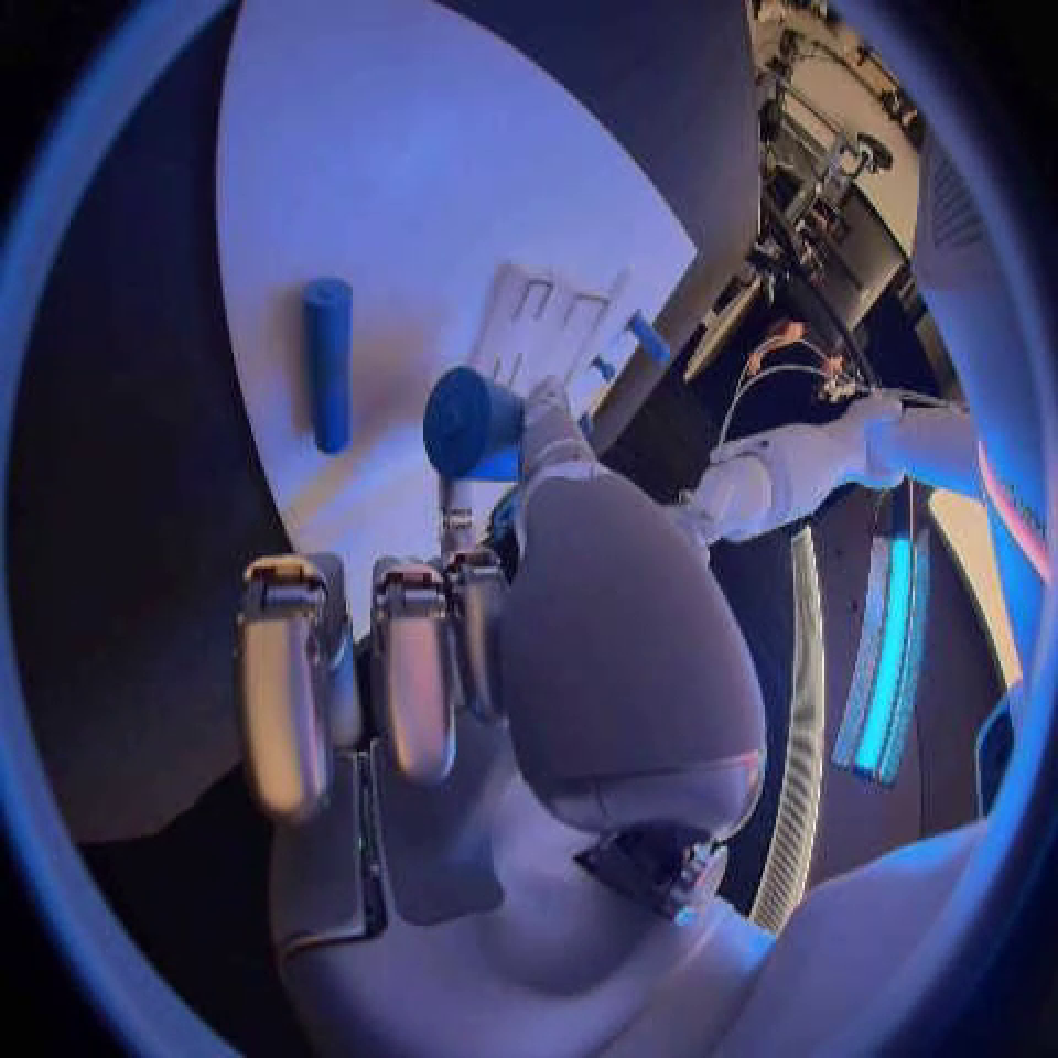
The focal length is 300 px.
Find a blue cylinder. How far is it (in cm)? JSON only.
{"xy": [325, 303], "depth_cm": 6.0}
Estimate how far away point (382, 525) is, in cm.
18.8
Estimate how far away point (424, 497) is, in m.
0.207
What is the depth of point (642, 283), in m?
0.212
